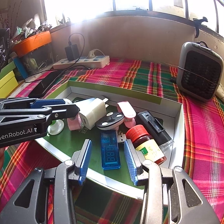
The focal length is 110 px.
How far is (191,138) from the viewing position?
13.8 centimetres

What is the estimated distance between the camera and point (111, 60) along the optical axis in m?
0.397

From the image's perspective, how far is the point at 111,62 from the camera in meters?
0.379

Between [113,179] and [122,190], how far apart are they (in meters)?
0.018

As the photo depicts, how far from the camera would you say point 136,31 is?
1.009ft

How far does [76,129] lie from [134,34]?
38.8 cm

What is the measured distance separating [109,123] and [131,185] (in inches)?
3.39

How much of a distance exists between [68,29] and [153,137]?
576 mm

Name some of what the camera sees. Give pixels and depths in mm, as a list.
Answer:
- orange tray (33, 43): 328 mm
- pink clip (125, 110): 156 mm
- blue USB meter (109, 150): 123 mm
- shallow green-rimmed box (114, 89): 186 mm
- red-capped bottle (145, 143): 109 mm
- black case (155, 127): 132 mm

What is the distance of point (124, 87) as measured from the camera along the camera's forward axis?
247mm

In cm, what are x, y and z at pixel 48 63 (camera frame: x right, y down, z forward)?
(-37.0, -29.0, 49.7)

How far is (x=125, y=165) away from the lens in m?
0.123

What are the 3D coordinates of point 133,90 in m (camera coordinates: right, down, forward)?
(0.036, -0.035, 0.173)

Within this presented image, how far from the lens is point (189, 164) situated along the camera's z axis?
109mm

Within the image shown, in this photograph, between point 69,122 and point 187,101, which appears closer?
point 69,122

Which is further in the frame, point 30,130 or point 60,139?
point 60,139

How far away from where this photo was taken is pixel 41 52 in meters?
0.423
